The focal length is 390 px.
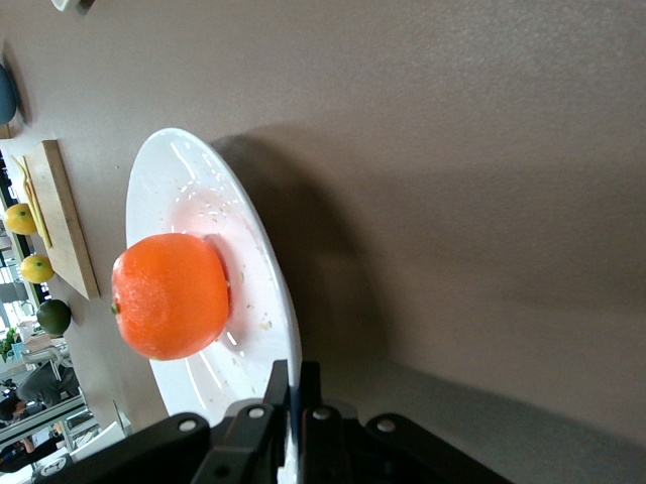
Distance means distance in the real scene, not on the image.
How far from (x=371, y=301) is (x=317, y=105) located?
8.3 centimetres

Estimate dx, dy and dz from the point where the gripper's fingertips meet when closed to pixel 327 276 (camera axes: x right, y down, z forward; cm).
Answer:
(1.2, -4.5, 1.5)

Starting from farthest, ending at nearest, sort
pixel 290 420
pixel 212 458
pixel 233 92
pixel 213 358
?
pixel 213 358 → pixel 233 92 → pixel 290 420 → pixel 212 458

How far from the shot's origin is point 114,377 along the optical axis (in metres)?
0.699

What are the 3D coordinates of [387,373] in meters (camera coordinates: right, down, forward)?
(0.026, 0.056, 0.167)

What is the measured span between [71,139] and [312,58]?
0.452 meters

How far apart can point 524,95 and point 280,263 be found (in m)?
0.136

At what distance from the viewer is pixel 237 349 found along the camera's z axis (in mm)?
238

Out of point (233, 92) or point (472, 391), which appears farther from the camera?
point (233, 92)

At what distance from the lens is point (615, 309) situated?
0.099 metres

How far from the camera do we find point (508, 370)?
0.126 meters

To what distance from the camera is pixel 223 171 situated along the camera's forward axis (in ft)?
0.491

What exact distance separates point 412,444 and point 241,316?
0.468 feet

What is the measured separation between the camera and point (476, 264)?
0.408 ft

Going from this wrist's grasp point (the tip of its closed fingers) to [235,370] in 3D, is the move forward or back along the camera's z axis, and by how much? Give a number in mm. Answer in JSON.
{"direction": "forward", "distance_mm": 80}

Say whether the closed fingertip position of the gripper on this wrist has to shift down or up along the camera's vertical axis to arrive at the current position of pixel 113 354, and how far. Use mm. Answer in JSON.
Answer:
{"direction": "down", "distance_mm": 126}

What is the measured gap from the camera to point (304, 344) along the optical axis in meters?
0.207

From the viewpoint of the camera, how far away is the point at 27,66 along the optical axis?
0.555 meters

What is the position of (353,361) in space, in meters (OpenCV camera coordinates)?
(0.013, 0.055, 0.180)

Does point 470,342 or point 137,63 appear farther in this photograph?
point 137,63

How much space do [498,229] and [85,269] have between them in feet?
2.041

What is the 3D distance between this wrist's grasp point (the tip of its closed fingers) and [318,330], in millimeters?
35

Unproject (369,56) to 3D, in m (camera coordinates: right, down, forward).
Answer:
(0.015, -0.064, 0.133)

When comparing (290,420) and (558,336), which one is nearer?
(558,336)

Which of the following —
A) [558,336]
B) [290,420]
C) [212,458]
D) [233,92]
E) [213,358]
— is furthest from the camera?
[213,358]

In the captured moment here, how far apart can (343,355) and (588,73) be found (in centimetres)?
14.2

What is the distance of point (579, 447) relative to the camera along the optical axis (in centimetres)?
11.5
